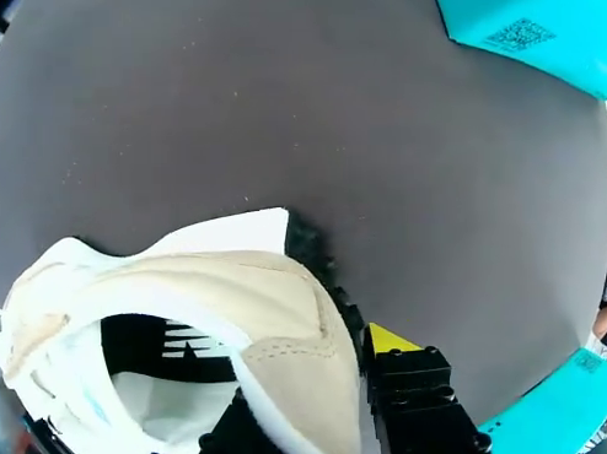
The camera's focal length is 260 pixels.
Seen from the camera, the spot at pixel (261, 184) lies at a depth of 14.0 cm.
As the crow flies, the spot at pixel (278, 87) to the spot at pixel (261, 184) is 5.7 cm.
For the spot at pixel (388, 344) versus the spot at pixel (344, 182), closer to the camera is the spot at pixel (388, 344).
As the crow flies, the spot at pixel (344, 182) to the spot at pixel (445, 114) is 8.3 cm.
The spot at pixel (445, 114) has a depth from the camera of 13.8 cm.
In camera coordinates, the spot at pixel (313, 189) has a depth of 14.2 cm.
From the lens, the spot at pixel (278, 87) is about 13.2 cm away.
The estimated depth of the spot at pixel (463, 230) from the camera is 15.2 cm.
